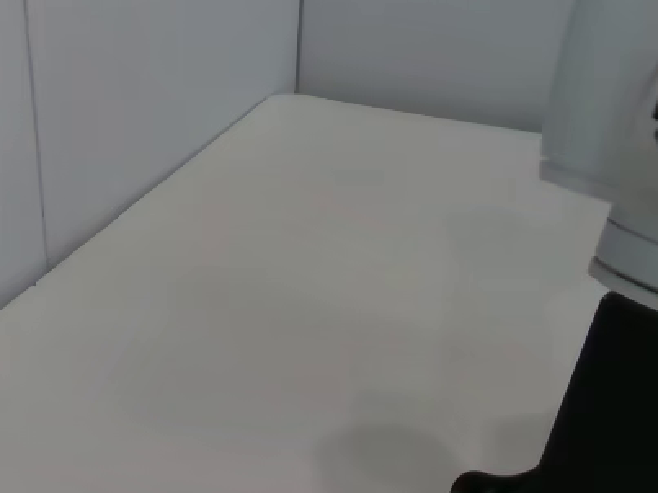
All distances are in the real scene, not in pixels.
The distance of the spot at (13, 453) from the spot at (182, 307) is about 14.6 cm.
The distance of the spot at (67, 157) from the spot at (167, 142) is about 12.8 cm.
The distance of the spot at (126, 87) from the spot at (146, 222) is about 8.7 cm.
